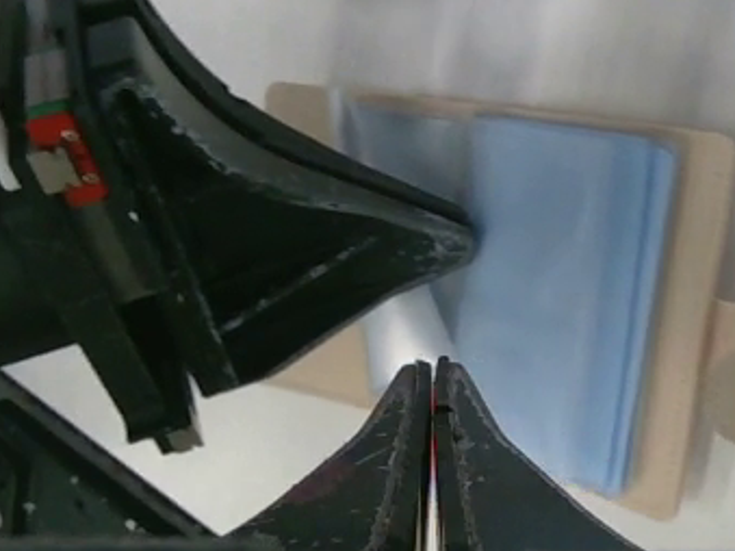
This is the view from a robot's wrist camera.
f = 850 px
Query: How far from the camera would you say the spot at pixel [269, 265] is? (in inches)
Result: 8.8 inches
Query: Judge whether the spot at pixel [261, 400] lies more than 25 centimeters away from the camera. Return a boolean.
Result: True
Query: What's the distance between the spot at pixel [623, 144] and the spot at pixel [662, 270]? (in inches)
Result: 1.3 inches
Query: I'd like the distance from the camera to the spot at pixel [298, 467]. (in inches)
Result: 12.9 inches
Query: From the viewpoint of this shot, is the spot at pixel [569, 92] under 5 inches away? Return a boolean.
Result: False
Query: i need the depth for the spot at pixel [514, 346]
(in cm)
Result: 24.2 centimeters
